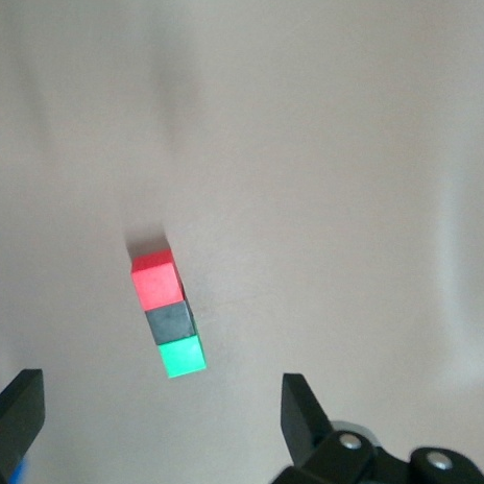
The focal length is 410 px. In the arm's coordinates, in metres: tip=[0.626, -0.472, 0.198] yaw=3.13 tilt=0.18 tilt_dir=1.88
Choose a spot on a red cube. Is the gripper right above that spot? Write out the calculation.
Red cube: at (155, 280)
Where the gripper would land: (163, 269)
Error right in the image: about -0.007 m
Error up in the image: about -0.009 m
Image right, in the arm's axes = (cos(yaw), sin(yaw)) = (cos(3.13), sin(3.13)) = (-1.000, 0.012)
Image up, in the arm's axes = (-sin(yaw), cos(yaw)) = (-0.012, -1.000)
Move = error right * image right + error up * image up = -0.007 * (-1.000, 0.012) + (-0.009) * (-0.012, -1.000) = (0.007, 0.009) m
Goal = tip + move = (0.626, -0.472) + (0.007, 0.009) = (0.633, -0.463) m
Length of the move = sqrt(0.007^2 + 0.009^2) = 0.011 m
Lined up (within 0.02 m)? 0.011 < 0.02, so yes
